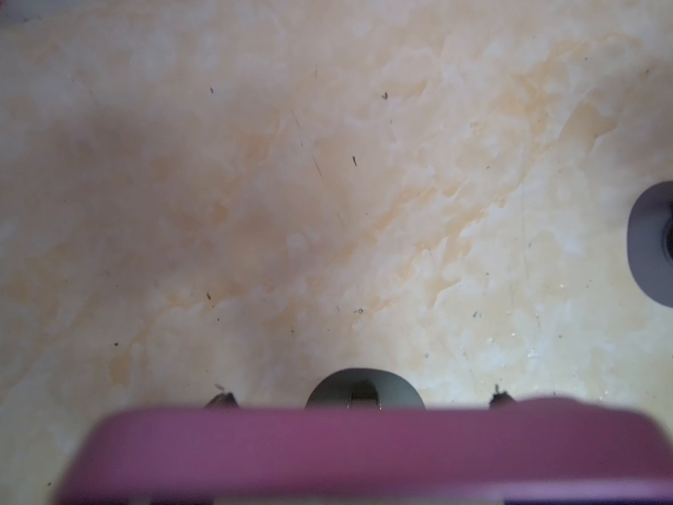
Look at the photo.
Question: Need depth of the spot at x=114, y=159 from the camera.
Answer: The spot at x=114, y=159 is at a depth of 20.7 cm.

Question: how far away is the spot at x=326, y=63 from the camera in this shot
Answer: The scene depth at the spot at x=326, y=63 is 20.0 cm.

Question: camera to the spot at x=72, y=318 distance pls
Answer: The distance from the camera to the spot at x=72, y=318 is 20.4 cm.

Question: Would you say the spot at x=478, y=189 lies more than 30 cm from where the camera is? (Y/N)
Answer: N

Question: At what distance from the camera does the spot at x=453, y=330 appear?
Answer: The depth of the spot at x=453, y=330 is 18.4 cm.

Question: How far is the spot at x=478, y=189 away from the spot at x=82, y=343?
Answer: The distance of the spot at x=478, y=189 from the spot at x=82, y=343 is about 28.0 cm.

